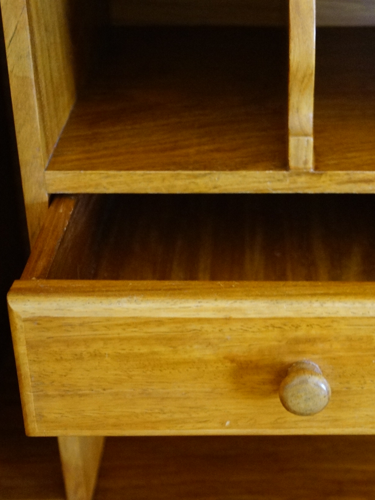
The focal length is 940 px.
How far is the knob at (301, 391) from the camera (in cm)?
54.6
